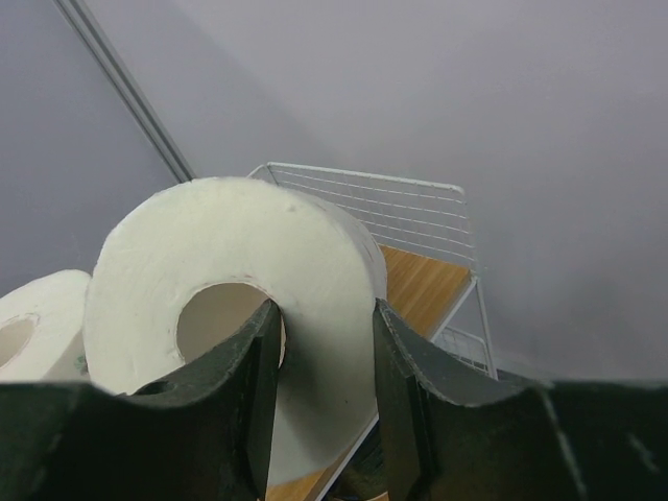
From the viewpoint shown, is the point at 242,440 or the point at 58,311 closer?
the point at 242,440

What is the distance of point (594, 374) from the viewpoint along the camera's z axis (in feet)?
1.91

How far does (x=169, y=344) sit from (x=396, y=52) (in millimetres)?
388

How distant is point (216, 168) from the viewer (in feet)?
2.59

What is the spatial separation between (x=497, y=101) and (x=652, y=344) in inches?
13.96

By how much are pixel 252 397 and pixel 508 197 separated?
0.45m

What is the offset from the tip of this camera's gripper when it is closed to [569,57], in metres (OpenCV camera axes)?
(0.200, -0.182, 0.187)

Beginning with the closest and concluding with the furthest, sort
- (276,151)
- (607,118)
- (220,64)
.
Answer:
(607,118) < (220,64) < (276,151)

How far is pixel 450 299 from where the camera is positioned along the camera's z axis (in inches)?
10.76

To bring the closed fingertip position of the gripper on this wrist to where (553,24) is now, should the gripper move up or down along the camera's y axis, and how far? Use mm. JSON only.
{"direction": "up", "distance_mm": 204}

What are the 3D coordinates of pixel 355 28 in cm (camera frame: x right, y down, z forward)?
(2.5, -23.6, 42.9)

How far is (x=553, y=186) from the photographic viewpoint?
1.388ft

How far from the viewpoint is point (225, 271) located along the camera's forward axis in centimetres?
13.5

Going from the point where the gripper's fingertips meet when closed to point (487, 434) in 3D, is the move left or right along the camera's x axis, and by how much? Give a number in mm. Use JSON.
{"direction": "right", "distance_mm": 20}

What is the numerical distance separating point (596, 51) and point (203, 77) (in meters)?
0.52

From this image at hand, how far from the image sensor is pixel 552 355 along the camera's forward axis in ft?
1.99

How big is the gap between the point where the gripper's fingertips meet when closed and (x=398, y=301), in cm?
14.7

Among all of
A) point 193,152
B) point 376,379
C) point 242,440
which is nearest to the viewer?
point 242,440

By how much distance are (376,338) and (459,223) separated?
0.44m

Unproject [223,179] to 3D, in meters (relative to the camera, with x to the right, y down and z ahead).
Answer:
(-0.036, -0.024, 0.134)

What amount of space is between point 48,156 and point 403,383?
2.596 ft

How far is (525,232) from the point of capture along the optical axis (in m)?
0.49

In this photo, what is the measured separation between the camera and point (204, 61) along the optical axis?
0.60 m

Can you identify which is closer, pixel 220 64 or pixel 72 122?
pixel 220 64

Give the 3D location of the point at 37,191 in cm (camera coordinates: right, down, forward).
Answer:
(-49.0, -10.0, 67.1)

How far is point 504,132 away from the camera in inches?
16.26

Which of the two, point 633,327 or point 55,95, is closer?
point 633,327
